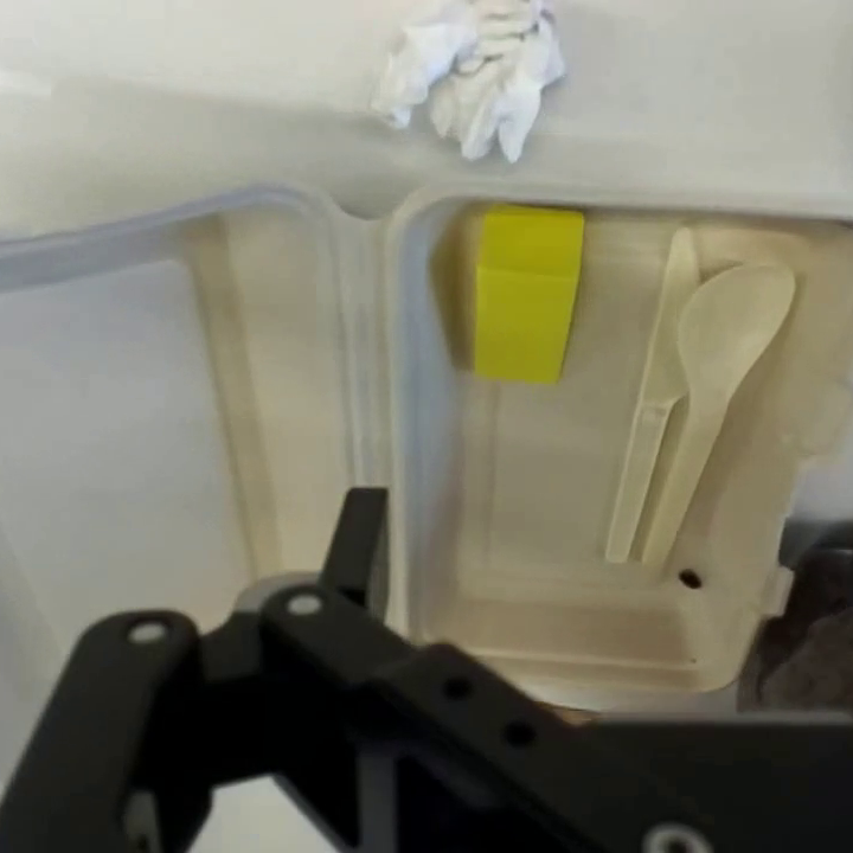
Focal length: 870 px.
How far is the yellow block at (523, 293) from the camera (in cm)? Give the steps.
Real size ~ 3.1 cm
Endpoints: (473, 289), (576, 298)
Size in the image = sqrt((576 - 473)**2 + (298 - 289)**2) = 103 px
Distance = focal length * real size / size in the image = 870 * 3.1 / 103 = 26.2 cm
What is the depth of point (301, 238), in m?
0.258
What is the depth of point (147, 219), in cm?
21.7
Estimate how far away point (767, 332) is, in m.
0.277
